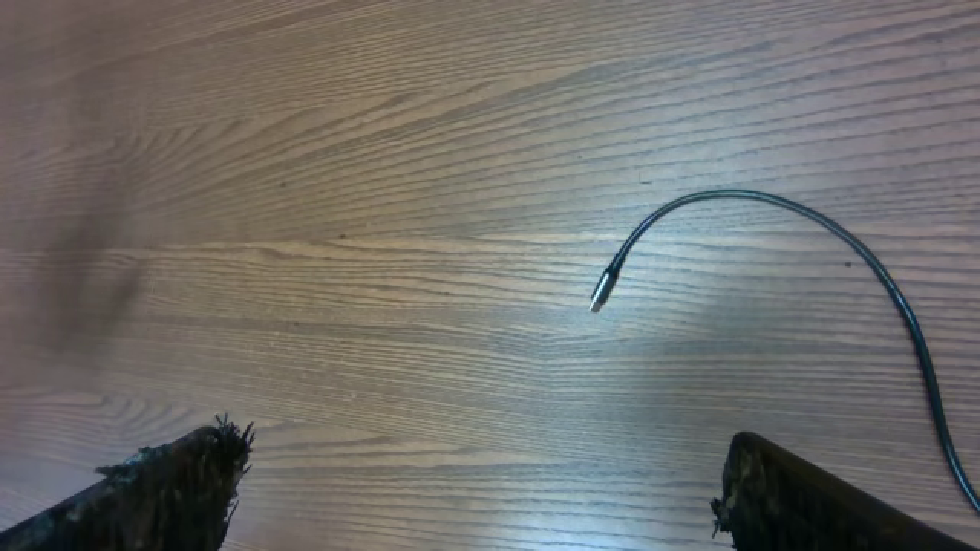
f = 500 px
Question: How much lateral travel brings the tool tip in line with the silver-tipped plug (centimetres)? Return JSON. Positive means right.
Answer: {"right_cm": 8.3}

Question: What distance along the pointing axis separates the jaws from the silver-tipped plug (centimetres)? Return JSON.
Answer: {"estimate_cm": 24.2}

